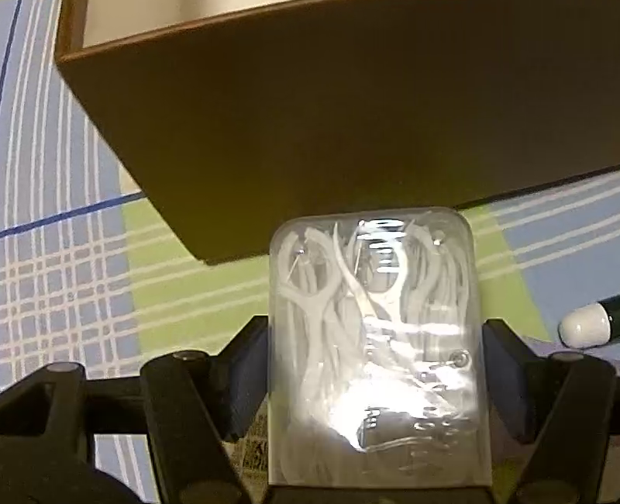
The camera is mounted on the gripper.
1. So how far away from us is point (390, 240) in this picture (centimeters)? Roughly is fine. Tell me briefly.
I'd say 15 cm.
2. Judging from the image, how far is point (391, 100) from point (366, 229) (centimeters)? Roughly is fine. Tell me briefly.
Roughly 3 cm in a straight line.
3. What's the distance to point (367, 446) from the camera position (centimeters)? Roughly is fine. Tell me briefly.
Around 13 cm.
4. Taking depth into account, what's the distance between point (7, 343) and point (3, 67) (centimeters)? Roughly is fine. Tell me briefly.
Roughly 16 cm in a straight line.
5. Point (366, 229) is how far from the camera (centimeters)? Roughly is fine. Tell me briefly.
About 15 cm.
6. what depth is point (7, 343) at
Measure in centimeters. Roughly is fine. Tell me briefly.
Depth: 22 cm.
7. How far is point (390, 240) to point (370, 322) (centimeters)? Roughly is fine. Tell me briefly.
Close to 2 cm.
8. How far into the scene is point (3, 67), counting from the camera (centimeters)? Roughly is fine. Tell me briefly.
Estimated at 28 cm.
